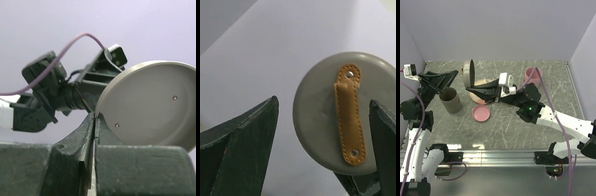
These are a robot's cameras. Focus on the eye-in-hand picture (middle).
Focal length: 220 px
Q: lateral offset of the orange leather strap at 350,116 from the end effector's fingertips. 2.0 centimetres to the right
